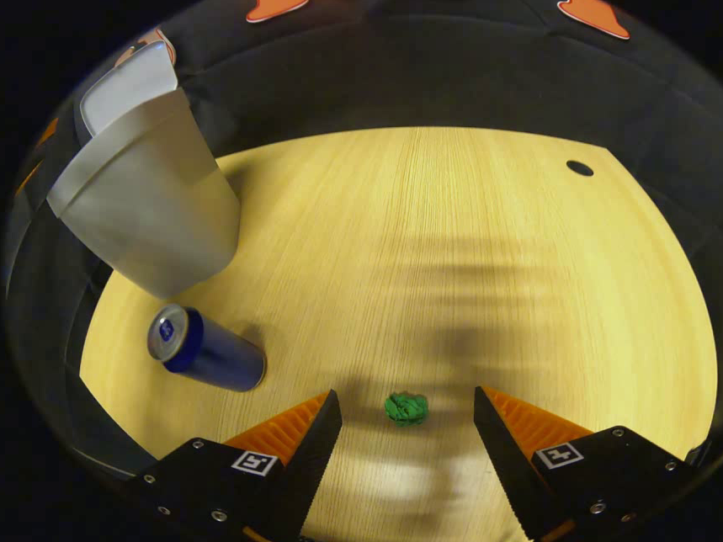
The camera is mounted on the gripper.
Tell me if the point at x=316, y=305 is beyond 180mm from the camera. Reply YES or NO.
YES.
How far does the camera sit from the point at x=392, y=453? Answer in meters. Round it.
The depth is 0.18m.
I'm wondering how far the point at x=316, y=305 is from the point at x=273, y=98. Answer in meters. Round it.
0.54m
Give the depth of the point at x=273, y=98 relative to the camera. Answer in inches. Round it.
It's about 19in away.
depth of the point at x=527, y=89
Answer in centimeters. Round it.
Estimated at 34cm.
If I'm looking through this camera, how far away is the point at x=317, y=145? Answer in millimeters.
The camera is 538mm from the point at x=317, y=145.
